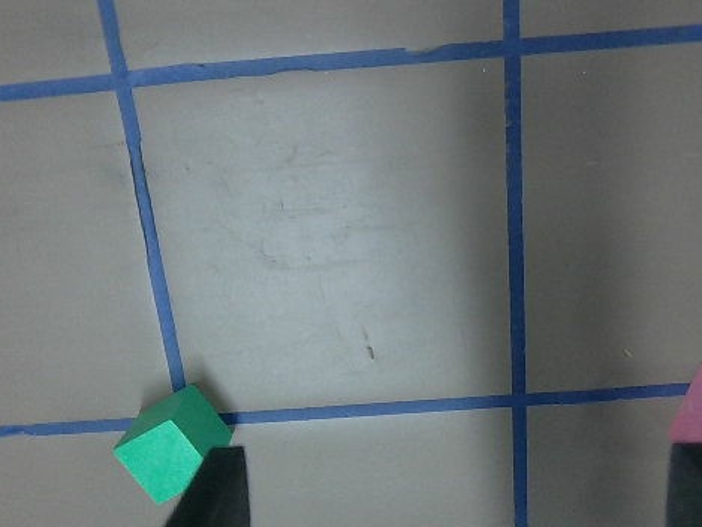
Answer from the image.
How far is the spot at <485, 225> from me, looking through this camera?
approx. 17.6 inches

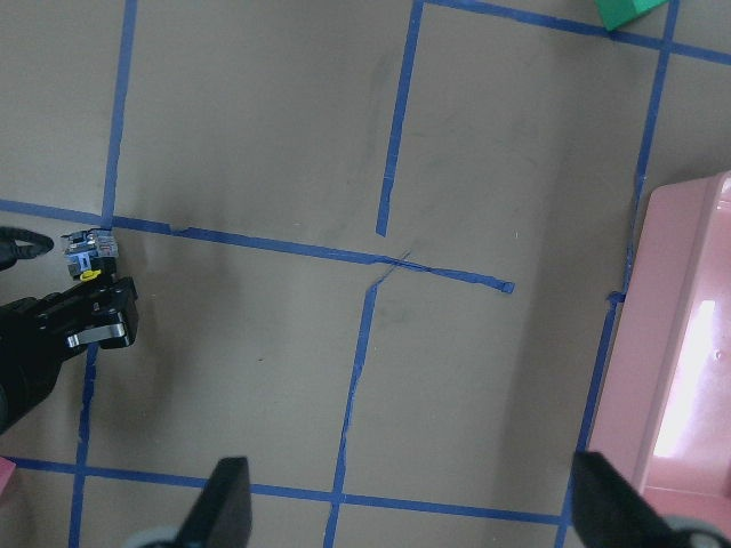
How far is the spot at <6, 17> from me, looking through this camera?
approx. 17.3 inches

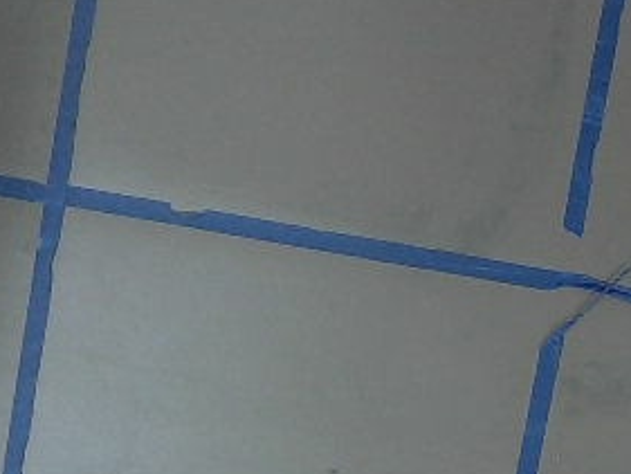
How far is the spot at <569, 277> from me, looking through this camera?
approx. 18.9 inches

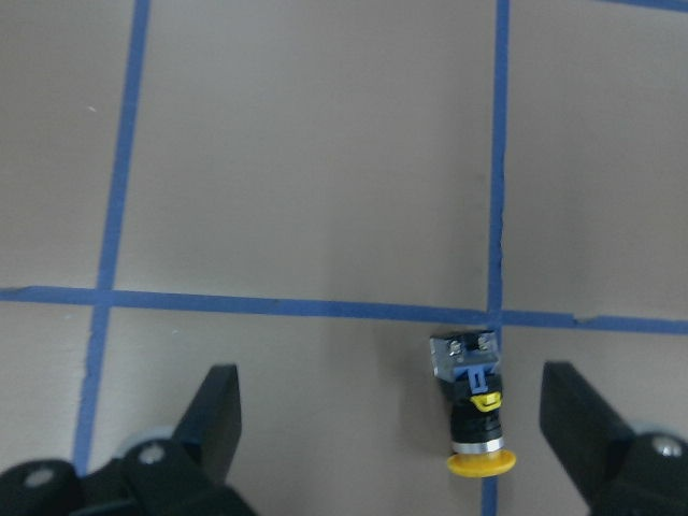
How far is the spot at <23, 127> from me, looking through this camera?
approx. 11.8 inches

